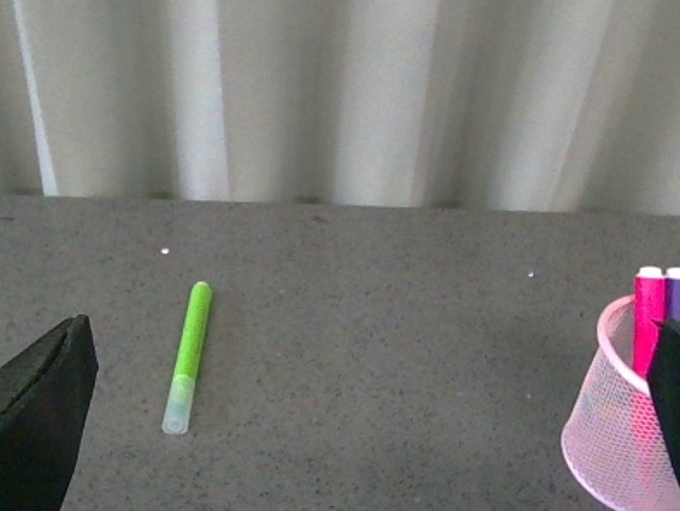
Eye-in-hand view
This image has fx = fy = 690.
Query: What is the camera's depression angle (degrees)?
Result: Roughly 36°.
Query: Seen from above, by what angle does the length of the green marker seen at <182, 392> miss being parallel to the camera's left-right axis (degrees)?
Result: Roughly 89°.
